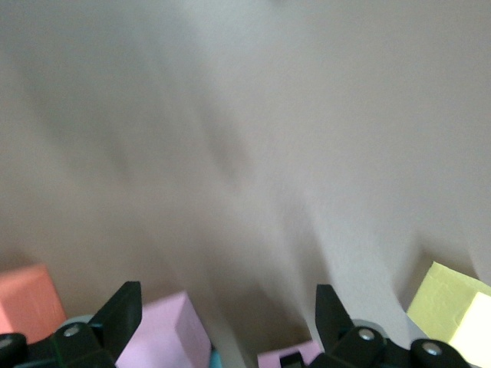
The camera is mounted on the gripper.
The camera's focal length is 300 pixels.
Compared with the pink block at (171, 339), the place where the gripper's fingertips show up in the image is higher.
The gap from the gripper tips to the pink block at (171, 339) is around 11.2 centimetres.
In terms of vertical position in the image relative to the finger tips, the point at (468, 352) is further down.
